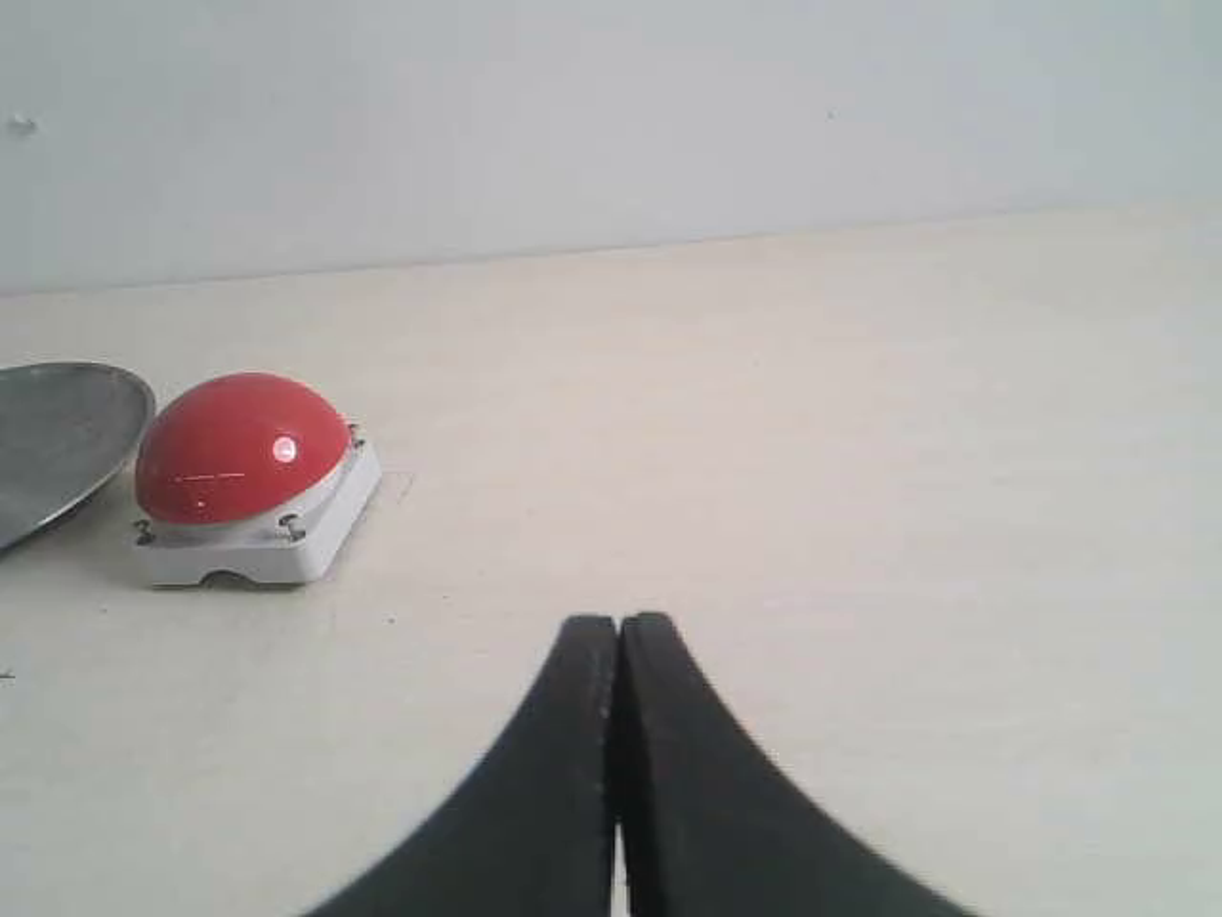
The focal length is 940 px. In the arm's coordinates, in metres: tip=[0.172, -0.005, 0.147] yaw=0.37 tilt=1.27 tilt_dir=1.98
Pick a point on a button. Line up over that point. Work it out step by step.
Button: pixel (245, 461)
Spot straight below the gripper: below the image
Gap right in the image ≈ -0.164 m
Gap up in the image ≈ 0.224 m
Image right, in the arm's axes = (cos(yaw), sin(yaw)) = (cos(0.37), sin(0.37)) = (0.932, 0.362)
Image up, in the arm's axes = (-sin(yaw), cos(yaw)) = (-0.362, 0.932)
Move = gap right * image right + gap up * image up = -0.164 * (0.932, 0.362) + 0.224 * (-0.362, 0.932) = (-0.234, 0.149) m
Target = tip + move = (0.172, -0.005) + (-0.234, 0.149) = (-0.062, 0.144) m
Distance to move = sqrt((-0.234)^2 + 0.149^2) = 0.277 m
Lined up to begin with (within 0.02 m)? 0.277 >= 0.02, so no
